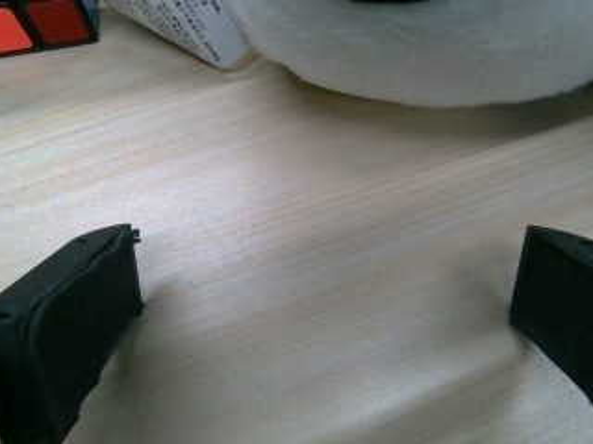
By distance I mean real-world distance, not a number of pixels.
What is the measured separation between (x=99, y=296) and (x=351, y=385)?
58 millimetres

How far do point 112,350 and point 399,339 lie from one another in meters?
0.064

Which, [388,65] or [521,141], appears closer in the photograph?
[388,65]

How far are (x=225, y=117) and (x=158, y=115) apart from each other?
2.1 centimetres

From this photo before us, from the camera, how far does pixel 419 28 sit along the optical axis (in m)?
0.074

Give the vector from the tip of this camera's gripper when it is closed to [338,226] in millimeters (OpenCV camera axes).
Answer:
(4, -6, -3)

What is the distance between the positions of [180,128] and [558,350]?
112 mm

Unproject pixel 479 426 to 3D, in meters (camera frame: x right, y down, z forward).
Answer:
(0.041, 0.046, 0.090)

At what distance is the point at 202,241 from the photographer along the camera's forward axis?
0.108 m

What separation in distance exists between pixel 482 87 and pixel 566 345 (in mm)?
55

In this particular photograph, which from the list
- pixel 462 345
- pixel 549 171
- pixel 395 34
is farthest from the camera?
pixel 549 171

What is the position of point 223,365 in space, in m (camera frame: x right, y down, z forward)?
(-0.017, 0.034, 0.095)

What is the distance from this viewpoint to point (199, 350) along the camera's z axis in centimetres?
9.6

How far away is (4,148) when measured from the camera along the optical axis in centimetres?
12.1

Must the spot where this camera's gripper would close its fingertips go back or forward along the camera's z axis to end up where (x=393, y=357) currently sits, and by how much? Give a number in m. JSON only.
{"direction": "back", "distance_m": 0.018}

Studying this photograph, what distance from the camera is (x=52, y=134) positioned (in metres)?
0.124

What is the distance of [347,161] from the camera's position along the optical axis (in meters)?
0.119

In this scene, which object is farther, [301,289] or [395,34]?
[301,289]

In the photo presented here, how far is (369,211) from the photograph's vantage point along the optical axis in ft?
0.368

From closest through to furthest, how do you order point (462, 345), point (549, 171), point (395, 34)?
point (395, 34) < point (462, 345) < point (549, 171)

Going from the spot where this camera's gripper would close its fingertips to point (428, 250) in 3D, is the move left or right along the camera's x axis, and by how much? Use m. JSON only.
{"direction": "right", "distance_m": 0.028}

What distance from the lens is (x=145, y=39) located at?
14.1cm

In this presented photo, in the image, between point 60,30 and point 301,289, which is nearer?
point 301,289

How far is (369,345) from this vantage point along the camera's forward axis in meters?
0.097

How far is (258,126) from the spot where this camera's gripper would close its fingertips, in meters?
0.043

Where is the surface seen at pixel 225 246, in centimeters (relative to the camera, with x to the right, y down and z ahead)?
(-1.9, 0.7, 10.8)
